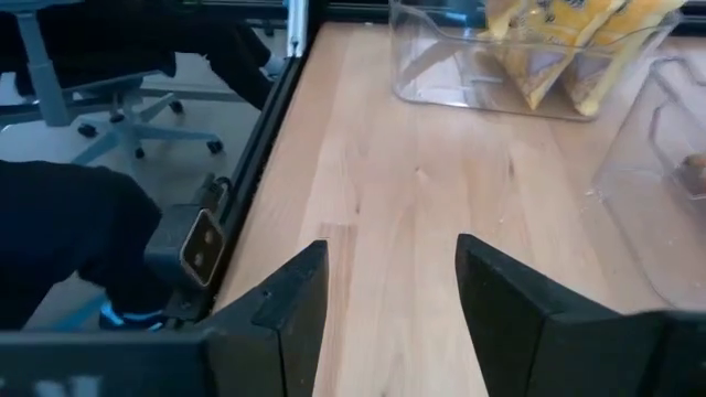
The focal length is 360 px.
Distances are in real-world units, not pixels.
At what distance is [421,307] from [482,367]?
16.2cm

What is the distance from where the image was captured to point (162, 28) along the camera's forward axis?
3.378ft

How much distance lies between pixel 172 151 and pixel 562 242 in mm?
1524

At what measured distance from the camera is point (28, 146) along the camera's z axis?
1.482 m

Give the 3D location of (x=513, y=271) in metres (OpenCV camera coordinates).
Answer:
(0.037, 0.016, 0.082)

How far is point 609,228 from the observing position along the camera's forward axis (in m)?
0.289

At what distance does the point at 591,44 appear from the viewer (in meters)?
0.340

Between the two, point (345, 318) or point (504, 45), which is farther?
point (504, 45)

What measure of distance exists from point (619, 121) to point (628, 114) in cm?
1.2

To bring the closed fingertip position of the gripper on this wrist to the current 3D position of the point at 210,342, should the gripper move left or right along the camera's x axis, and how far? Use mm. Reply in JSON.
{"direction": "left", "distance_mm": 25}

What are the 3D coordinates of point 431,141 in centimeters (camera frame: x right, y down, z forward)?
(7.9, -5.8, 36.0)

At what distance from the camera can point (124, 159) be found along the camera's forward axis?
1460 mm

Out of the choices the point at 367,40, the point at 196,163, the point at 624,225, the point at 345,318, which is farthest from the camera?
the point at 196,163

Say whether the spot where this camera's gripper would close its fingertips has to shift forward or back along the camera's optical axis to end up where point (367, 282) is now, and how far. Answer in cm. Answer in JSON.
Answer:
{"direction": "forward", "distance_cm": 15.2}

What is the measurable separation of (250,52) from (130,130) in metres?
0.597

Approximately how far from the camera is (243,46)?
45.74 inches

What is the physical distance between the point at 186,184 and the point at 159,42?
0.516m

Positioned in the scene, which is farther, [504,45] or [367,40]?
[367,40]

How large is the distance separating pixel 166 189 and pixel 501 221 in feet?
4.409

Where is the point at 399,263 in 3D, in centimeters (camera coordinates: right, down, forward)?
(3.6, 4.8, 27.2)

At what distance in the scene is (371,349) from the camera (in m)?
0.230

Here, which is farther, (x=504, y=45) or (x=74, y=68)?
(x=74, y=68)

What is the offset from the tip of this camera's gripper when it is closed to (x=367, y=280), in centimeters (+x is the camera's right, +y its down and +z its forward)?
(0.1, 4.1, 15.3)

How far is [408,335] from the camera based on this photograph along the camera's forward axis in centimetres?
23.6

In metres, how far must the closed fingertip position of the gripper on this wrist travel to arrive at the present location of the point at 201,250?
0.170

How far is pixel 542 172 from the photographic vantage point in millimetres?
331

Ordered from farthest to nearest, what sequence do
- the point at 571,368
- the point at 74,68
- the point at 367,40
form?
the point at 74,68 → the point at 367,40 → the point at 571,368
